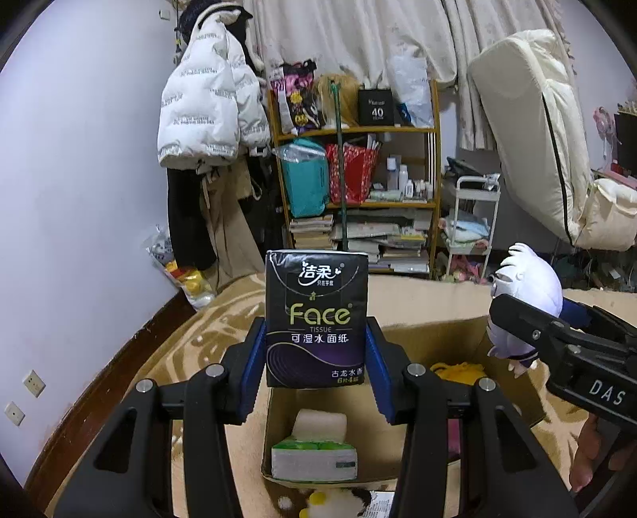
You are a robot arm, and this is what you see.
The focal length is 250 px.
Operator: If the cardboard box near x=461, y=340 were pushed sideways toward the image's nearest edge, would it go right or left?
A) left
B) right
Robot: B) right
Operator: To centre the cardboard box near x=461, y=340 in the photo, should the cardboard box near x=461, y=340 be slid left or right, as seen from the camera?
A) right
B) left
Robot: B) left
